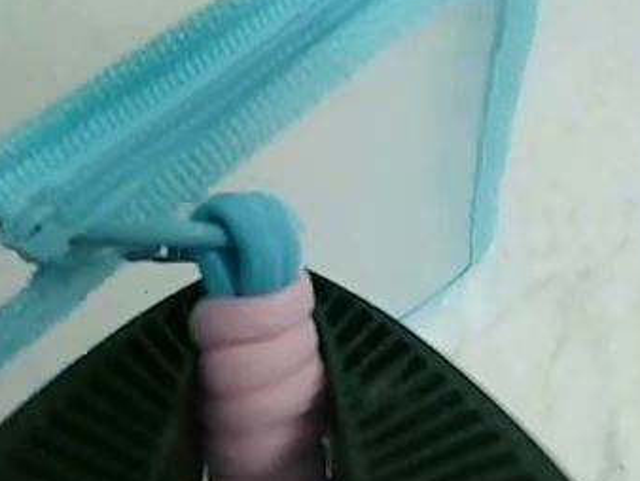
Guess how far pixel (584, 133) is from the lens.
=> roughly 33.3 cm
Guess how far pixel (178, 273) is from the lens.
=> roughly 33.4 cm
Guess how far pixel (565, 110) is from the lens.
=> roughly 33.7 cm
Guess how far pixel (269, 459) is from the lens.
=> roughly 11.7 cm
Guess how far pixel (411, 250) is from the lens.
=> roughly 32.6 cm
